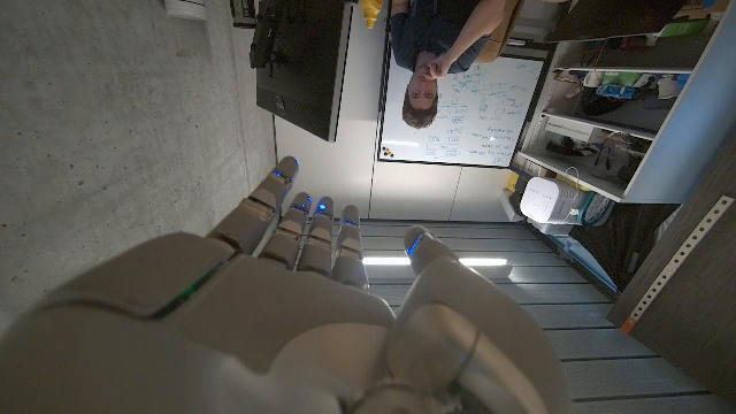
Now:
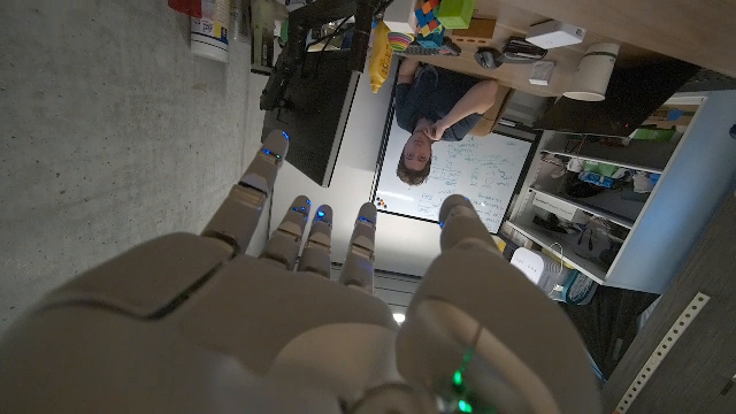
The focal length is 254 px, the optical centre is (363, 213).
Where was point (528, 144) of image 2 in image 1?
[539, 63]
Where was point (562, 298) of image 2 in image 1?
[578, 221]
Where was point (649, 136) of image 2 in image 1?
[678, 31]
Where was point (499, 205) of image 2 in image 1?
[510, 136]
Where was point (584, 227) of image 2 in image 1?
[602, 146]
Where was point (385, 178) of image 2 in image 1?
[389, 126]
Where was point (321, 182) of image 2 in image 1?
[326, 138]
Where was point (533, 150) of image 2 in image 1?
[545, 69]
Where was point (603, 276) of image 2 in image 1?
[620, 194]
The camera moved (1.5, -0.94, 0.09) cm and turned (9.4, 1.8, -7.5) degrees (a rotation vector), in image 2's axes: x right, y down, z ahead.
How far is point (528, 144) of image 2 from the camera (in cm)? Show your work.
Match in image 1: (539, 63)
Lens distortion: small, but non-square pixels can throw off triangulation
Estimated depth: about 204.5 cm
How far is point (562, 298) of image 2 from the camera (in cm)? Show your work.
Match in image 1: (578, 221)
Lens distortion: small
With the camera's turn undone = (578, 221) rotated by (-9.4, -1.8, 7.5) degrees = (565, 290)
Disparity in y = 290 - 298 = -8 px, too small to triangulate
Estimated depth: about 191.7 cm
